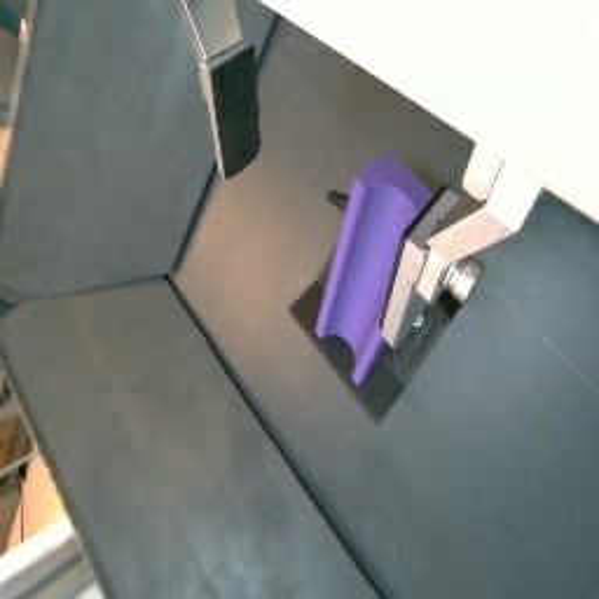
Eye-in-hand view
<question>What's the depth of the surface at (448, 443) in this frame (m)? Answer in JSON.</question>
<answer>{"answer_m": 0.337}</answer>
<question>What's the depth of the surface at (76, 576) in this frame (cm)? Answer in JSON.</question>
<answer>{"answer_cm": 41.5}</answer>
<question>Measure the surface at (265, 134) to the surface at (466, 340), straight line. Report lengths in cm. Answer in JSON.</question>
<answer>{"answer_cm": 26.3}</answer>
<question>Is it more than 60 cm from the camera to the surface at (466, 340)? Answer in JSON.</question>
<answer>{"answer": false}</answer>
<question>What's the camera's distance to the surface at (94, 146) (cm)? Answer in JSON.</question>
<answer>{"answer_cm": 41.9}</answer>
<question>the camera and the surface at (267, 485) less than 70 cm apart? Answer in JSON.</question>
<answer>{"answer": true}</answer>
